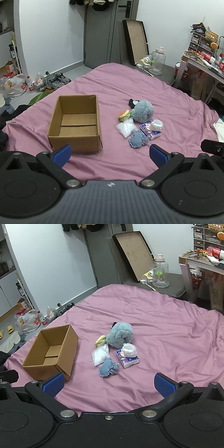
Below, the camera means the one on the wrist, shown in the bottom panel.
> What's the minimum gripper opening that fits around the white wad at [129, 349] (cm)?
4.5 centimeters
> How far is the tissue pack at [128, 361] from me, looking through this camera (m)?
It's roughly 0.415 meters from the lens.
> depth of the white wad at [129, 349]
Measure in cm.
39.7 centimeters.
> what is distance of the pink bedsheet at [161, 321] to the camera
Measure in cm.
About 55.4 centimeters.
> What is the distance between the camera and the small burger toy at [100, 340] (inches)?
Depth: 19.2 inches.
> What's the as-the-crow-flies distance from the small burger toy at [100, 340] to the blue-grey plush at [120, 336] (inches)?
Roughly 3.0 inches.
